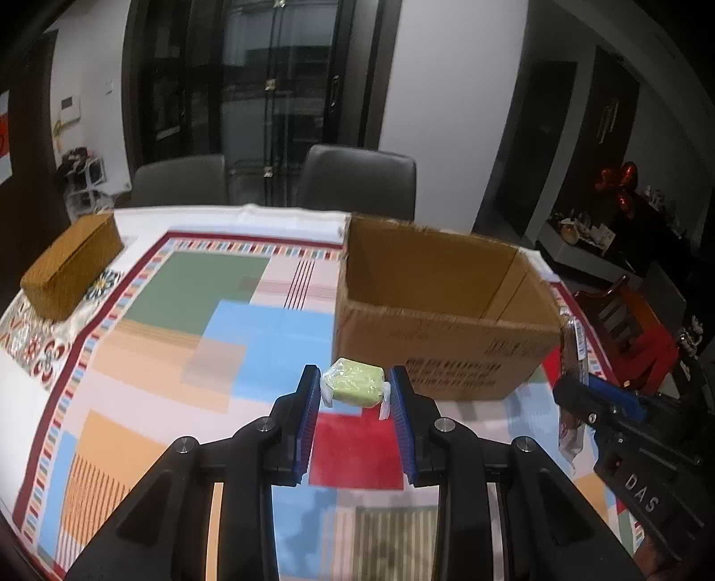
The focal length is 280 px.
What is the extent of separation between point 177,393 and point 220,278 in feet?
0.72

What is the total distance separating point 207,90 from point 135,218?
106.6 cm

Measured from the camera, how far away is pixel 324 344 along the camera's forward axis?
355 millimetres

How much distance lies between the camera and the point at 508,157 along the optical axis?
271.4 centimetres

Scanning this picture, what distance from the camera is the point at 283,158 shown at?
51.84 inches

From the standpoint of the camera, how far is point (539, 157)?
210.0 cm

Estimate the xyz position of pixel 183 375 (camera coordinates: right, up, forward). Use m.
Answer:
(-0.213, -0.090, 0.288)

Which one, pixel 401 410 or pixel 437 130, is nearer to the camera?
pixel 401 410

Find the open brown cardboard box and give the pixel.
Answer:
(440, 309)

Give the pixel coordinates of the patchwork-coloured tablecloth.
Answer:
[187,313]

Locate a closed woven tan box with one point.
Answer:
(71,264)

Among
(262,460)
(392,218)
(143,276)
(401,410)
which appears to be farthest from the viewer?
(392,218)

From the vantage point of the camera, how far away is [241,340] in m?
0.34

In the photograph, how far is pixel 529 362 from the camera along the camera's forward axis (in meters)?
0.24

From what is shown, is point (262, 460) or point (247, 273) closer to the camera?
point (262, 460)

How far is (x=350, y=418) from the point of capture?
284mm

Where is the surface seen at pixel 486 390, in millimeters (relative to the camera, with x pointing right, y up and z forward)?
(157, -103, 288)

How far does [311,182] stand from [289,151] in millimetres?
665

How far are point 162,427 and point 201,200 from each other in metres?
0.66

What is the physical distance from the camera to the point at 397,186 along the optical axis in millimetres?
822
